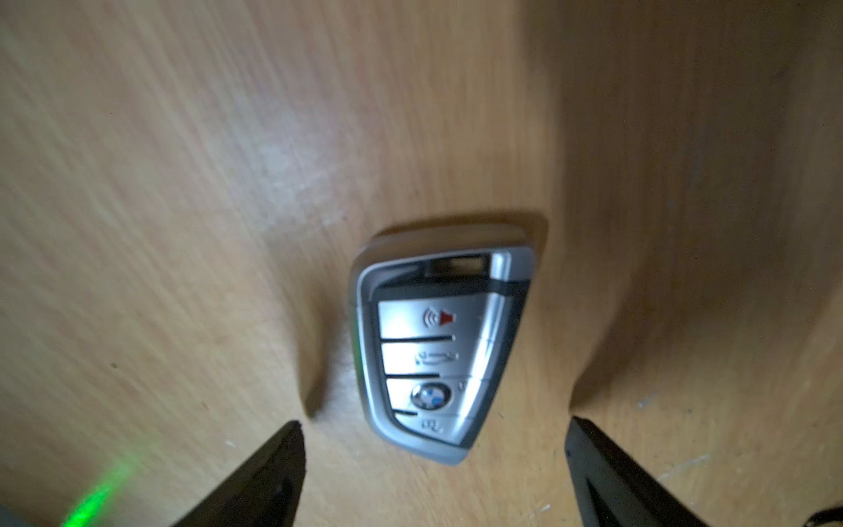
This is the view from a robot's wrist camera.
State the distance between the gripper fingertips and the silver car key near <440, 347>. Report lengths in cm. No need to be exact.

4 cm

